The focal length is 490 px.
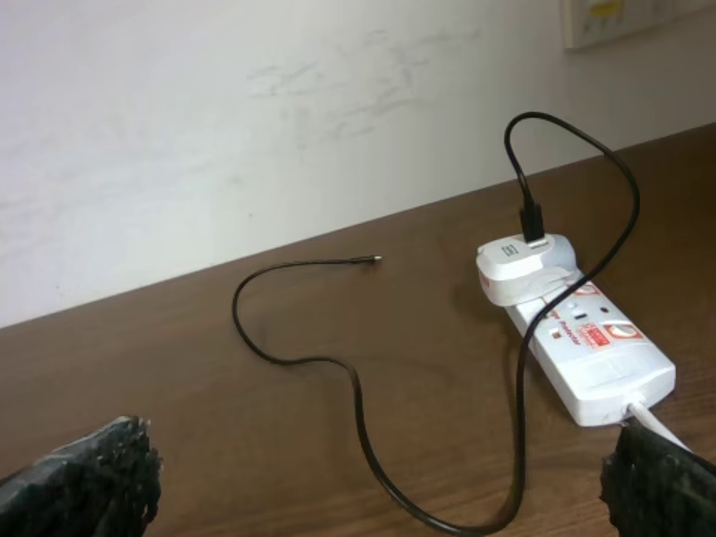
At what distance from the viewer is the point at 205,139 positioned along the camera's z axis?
56.7 centimetres

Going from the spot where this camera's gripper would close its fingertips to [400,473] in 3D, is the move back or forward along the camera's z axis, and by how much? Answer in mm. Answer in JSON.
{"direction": "forward", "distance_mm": 196}

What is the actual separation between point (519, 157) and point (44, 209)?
0.583 m

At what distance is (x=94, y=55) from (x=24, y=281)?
0.298 m

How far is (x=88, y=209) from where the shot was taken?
592 mm

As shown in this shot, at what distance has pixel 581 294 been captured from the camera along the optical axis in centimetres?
34.9

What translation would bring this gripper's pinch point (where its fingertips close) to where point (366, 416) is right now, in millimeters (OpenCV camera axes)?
(1, 69, 244)

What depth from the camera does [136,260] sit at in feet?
2.060

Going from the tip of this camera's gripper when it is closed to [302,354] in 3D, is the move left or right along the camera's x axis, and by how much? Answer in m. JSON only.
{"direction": "left", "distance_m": 0.052}

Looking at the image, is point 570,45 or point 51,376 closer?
point 51,376

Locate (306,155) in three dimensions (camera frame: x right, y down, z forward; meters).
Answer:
(-0.060, -0.135, 0.586)

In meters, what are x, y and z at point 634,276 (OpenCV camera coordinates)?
(0.231, 0.007, 0.389)

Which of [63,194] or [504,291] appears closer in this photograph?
[504,291]

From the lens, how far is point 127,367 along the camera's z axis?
481mm

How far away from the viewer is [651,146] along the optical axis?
0.600 meters

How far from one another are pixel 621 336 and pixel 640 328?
0.047 m

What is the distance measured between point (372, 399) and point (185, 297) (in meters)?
0.320

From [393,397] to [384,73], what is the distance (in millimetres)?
375

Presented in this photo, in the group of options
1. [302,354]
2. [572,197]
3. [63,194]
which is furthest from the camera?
[63,194]

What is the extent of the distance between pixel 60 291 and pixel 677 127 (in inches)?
32.77

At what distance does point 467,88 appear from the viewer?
1.856 feet

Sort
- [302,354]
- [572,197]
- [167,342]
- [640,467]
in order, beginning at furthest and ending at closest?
[572,197]
[167,342]
[302,354]
[640,467]

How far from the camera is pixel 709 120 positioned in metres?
0.612

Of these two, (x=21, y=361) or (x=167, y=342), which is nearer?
(x=167, y=342)

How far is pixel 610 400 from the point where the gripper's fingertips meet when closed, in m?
0.228

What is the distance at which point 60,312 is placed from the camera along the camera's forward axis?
64.3cm

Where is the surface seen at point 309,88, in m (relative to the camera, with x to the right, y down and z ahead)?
(-0.054, -0.204, 0.551)
